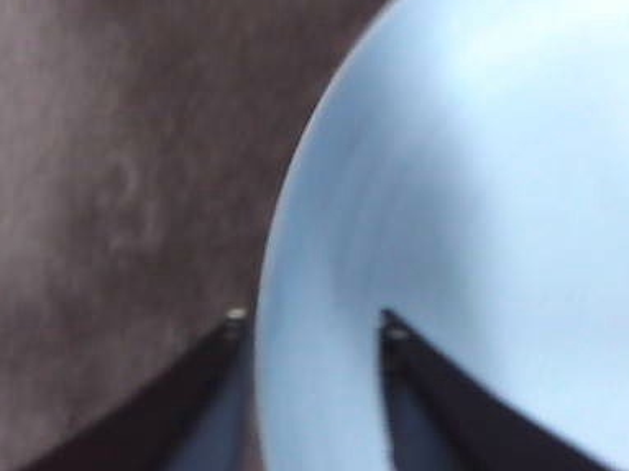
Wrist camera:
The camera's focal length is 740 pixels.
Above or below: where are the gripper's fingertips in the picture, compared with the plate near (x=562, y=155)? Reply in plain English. The gripper's fingertips appear below the plate near (x=562, y=155) in the picture.
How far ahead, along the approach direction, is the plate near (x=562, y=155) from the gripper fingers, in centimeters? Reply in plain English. Looking down the gripper's axis, the fingertips are behind the plate near (x=562, y=155) by 6.2 cm.
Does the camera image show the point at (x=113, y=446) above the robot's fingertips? No.
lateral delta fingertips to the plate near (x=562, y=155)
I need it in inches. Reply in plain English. In the left-right direction, the plate near (x=562, y=155) is displaced from the claw by 2.4 in to the right.
